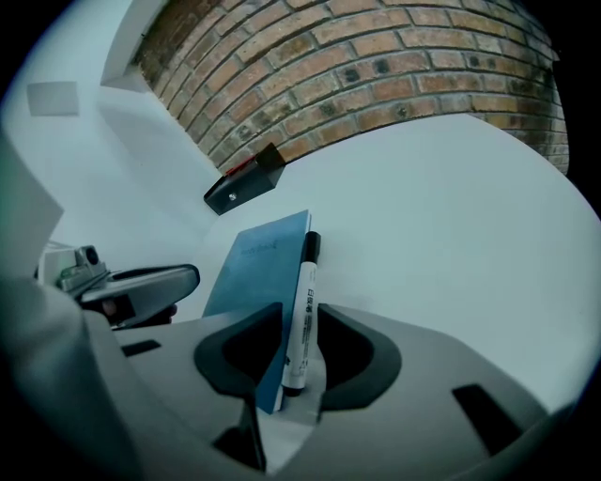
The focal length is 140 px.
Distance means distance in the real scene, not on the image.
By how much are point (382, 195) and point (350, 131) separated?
11.02 inches

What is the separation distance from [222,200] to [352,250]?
394mm

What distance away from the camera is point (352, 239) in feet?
0.461

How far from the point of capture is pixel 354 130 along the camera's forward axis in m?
0.307

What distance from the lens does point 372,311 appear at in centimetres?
9.3

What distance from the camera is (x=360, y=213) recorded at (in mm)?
155

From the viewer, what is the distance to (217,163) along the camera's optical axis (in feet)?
1.443

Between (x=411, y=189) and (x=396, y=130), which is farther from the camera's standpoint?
(x=396, y=130)

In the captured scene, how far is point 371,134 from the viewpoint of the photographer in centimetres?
28.0

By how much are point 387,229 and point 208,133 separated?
553mm

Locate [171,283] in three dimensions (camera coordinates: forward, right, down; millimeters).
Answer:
(83, -97, 35)

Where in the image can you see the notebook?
(251,273)

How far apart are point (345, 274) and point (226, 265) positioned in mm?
178

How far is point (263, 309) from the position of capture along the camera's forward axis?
96 millimetres

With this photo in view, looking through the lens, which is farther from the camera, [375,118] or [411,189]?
[375,118]

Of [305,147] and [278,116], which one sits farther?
[305,147]

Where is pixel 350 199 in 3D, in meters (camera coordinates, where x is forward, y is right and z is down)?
(0.177, 0.068, -0.049)

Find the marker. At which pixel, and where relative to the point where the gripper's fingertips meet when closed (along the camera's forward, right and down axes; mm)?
[305,277], offset (22, 13, -15)

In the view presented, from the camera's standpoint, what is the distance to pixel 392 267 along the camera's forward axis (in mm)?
104
